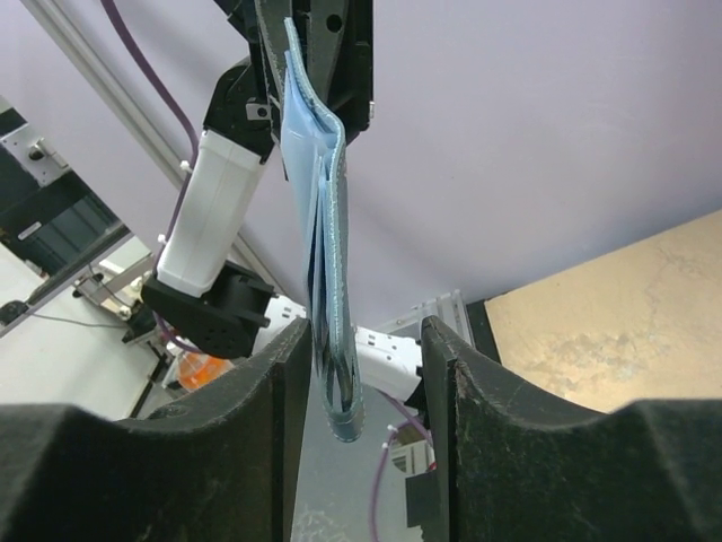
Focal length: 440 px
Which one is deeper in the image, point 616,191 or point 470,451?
point 616,191
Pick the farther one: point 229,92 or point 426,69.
point 426,69
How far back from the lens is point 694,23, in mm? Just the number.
569
